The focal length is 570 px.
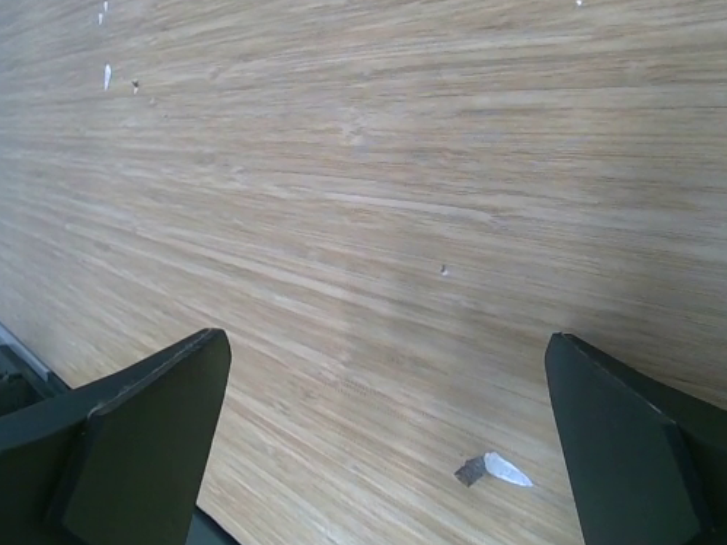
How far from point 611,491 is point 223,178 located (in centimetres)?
21.9

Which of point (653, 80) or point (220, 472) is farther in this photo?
point (220, 472)

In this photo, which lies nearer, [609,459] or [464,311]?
[609,459]

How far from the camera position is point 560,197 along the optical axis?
14.9 centimetres

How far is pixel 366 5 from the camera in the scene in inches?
7.93

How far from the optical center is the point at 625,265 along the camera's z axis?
13.7 centimetres

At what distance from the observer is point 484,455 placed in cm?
16.7

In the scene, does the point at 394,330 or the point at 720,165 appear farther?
the point at 394,330

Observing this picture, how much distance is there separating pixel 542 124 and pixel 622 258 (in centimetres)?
4.3

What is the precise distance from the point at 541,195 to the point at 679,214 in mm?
36

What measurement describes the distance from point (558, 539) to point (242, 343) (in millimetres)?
160

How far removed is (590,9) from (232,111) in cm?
17.1

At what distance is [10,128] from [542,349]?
559 millimetres

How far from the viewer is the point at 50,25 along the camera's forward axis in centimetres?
45.4

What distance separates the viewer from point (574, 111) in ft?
0.478

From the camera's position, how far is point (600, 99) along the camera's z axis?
0.462 feet

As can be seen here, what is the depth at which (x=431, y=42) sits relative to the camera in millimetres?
180

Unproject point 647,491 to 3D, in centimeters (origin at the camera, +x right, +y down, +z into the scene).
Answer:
(4.6, 3.6, 8.9)

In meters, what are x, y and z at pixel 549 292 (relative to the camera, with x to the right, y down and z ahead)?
(0.050, 0.005, 0.151)

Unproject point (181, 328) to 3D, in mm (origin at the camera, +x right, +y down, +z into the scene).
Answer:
(-95, 30, 305)

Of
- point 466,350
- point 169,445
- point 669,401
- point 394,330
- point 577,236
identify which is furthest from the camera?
point 394,330

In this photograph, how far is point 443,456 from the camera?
0.178 meters

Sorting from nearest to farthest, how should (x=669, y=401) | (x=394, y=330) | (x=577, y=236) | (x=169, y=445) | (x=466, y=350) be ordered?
(x=669, y=401) → (x=169, y=445) → (x=577, y=236) → (x=466, y=350) → (x=394, y=330)
